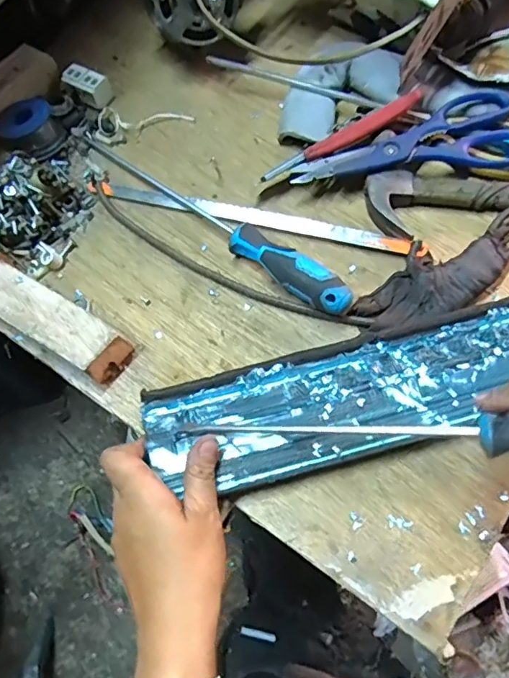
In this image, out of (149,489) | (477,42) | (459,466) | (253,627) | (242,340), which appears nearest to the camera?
(149,489)

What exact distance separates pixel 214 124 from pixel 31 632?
63.3 cm

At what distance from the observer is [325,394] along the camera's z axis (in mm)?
372

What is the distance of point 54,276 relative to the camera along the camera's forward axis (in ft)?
1.479

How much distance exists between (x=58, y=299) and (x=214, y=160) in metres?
0.195

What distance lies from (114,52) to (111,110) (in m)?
0.092

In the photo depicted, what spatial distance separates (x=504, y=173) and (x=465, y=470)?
26.1 centimetres

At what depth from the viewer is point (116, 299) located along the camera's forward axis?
442mm

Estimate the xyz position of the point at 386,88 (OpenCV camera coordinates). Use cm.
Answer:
(12.5, -23.7, 48.2)

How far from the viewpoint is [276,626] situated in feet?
2.003

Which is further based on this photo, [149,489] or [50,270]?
[50,270]

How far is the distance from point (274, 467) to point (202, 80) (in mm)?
393

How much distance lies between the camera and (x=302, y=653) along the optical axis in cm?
59.5

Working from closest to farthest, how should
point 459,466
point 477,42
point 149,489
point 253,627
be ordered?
1. point 149,489
2. point 459,466
3. point 477,42
4. point 253,627

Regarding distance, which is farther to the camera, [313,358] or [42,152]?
[42,152]

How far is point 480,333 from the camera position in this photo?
1.259ft

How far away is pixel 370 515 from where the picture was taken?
0.367m

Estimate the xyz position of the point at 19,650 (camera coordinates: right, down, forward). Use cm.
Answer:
(-28.8, 38.1, 65.8)

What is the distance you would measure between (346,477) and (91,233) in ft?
0.988

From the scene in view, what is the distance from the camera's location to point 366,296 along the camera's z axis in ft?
1.399

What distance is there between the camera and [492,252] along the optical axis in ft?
1.349

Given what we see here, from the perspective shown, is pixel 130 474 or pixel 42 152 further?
pixel 42 152

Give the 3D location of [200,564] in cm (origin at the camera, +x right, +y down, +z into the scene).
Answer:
(-3.1, 13.2, 31.0)
